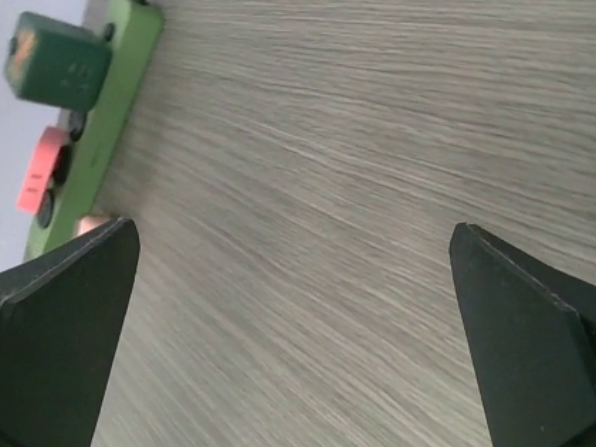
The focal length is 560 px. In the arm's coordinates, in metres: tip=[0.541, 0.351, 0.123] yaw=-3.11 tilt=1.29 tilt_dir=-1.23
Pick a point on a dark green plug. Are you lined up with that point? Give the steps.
Dark green plug: pixel (58, 63)
Spot straight below the gripper: (477, 265)
Error right in the image ~ -0.286 m
Error up in the image ~ 0.163 m
Image right, in the arm's axes = (cos(yaw), sin(yaw)) = (cos(-3.11), sin(-3.11)) = (-1.000, -0.032)
Image up, in the arm's axes = (-sin(yaw), cos(yaw)) = (0.032, -1.000)
Move = error right * image right + error up * image up = -0.286 * (-1.000, -0.032) + 0.163 * (0.032, -1.000) = (0.291, -0.154) m
Target = tip + move = (0.541, 0.351) + (0.291, -0.154) = (0.832, 0.197) m
Distance to move = sqrt(0.291**2 + (-0.154)**2) = 0.329 m
Lined up (within 0.02 m)? 0.329 >= 0.02, so no
